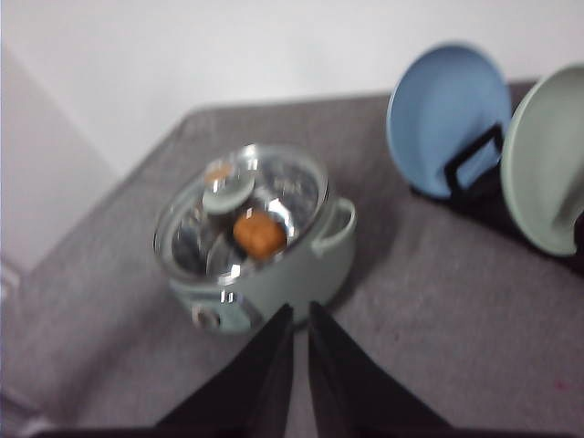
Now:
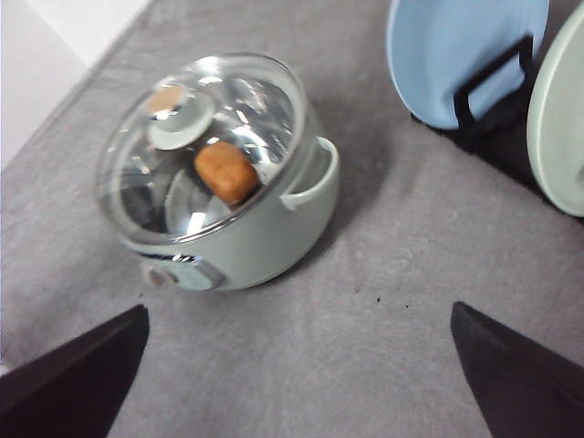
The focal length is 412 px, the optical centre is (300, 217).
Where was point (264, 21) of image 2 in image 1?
[283, 127]
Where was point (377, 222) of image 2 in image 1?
[390, 274]
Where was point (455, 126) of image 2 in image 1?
[448, 195]
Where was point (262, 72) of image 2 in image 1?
[292, 156]
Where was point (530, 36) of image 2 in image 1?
[501, 124]
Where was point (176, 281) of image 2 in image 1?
[219, 322]
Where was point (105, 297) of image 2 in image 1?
[144, 354]
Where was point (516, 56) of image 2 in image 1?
[492, 140]
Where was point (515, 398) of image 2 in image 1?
on the gripper
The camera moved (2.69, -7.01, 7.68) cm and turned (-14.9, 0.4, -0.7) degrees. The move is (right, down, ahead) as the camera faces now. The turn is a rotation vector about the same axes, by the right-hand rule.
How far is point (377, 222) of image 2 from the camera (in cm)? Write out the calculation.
Same point in image 1: (390, 274)
Lens distortion: small
With the camera's turn undone = (390, 274) rotated by (14.9, -0.4, 0.7) degrees = (387, 167)
Parallax in y = 167 − 222 = -55 px
Pixels from centre = 167 − 217 = -50 px
Depth = (focal length × move down − pixels from centre × move ahead) / parallax = (412 × (-7.01) − (-50) × 7.68) / (-55) = (-2888.12 − (-384)) / (-55) = -2504.12 / (-55) = 45.5 cm
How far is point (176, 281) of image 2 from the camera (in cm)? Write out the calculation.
Same point in image 1: (219, 322)
Lens distortion: small
With the camera's turn undone = (219, 322) rotated by (14.9, -0.4, 0.7) degrees = (218, 212)
Parallax in y = 212 − 281 = -69 px
Pixels from centre = 212 − 217 = -5 px
Depth = (focal length × move down − pixels from centre × move ahead) / parallax = (412 × (-7.01) − (-5) × 7.68) / (-69) = (-2888.12 − (-38.4)) / (-69) = -2849.72 / (-69) = 41.3 cm
